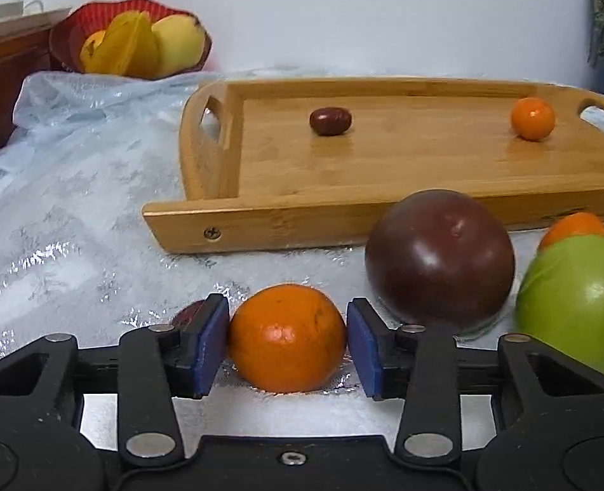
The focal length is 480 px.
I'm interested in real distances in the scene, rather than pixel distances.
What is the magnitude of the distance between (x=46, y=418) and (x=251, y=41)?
74.0cm

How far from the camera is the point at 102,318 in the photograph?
0.192m

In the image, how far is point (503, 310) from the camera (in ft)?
0.643

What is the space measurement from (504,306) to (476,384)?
0.367 feet

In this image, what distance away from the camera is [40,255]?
23.1 cm

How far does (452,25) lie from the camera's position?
0.719 m

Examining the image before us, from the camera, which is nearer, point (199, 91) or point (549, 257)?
point (549, 257)

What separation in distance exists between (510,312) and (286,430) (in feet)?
0.370

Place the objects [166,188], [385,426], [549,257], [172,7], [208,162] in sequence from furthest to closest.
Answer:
[172,7] → [166,188] → [208,162] → [549,257] → [385,426]

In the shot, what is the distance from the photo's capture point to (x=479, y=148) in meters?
0.328

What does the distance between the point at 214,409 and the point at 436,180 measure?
0.649 feet

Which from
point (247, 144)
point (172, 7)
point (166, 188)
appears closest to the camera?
point (166, 188)

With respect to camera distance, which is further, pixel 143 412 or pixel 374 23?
pixel 374 23

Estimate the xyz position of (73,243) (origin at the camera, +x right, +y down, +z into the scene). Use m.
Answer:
(-0.125, 0.001, 0.240)

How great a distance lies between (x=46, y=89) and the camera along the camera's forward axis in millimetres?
413

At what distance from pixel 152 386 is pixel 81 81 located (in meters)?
0.445

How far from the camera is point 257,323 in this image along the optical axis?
14.0cm

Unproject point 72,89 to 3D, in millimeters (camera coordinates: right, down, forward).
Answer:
(-237, -155, 426)

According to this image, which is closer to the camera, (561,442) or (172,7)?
(561,442)

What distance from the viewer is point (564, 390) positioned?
8.1 cm

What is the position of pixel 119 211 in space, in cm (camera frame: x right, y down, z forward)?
(-10.9, -1.9, 26.7)

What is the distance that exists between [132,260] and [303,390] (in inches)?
4.81

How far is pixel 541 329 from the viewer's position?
0.160 metres
